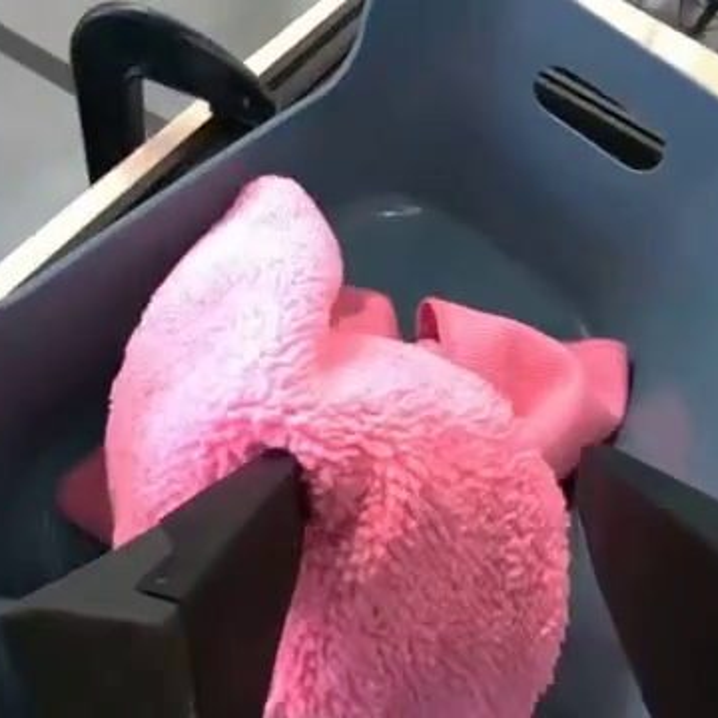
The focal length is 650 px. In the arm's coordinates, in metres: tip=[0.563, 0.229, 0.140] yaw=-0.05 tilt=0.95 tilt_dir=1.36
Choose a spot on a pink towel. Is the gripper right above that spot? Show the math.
Pink towel: pixel (387, 479)
Spot straight below the gripper: (451, 477)
Error right in the picture ≈ -0.013 m
Error up in the picture ≈ -0.005 m
Picture right, in the arm's axes = (cos(yaw), sin(yaw)) = (cos(-0.05), sin(-0.05)) = (0.999, -0.050)
Picture up, in the arm's axes = (-sin(yaw), cos(yaw)) = (0.050, 0.999)
Move = error right · picture right + error up · picture up = -0.013 · (0.999, -0.050) + (-0.005) · (0.050, 0.999) = (-0.013, -0.004) m
Goal = tip + move = (0.563, 0.229) + (-0.013, -0.004) = (0.550, 0.225) m
Length of the move = √((-0.013)² + (-0.004)²) = 0.014 m
Lined up (within 0.02 m)? 0.014 < 0.02, so yes
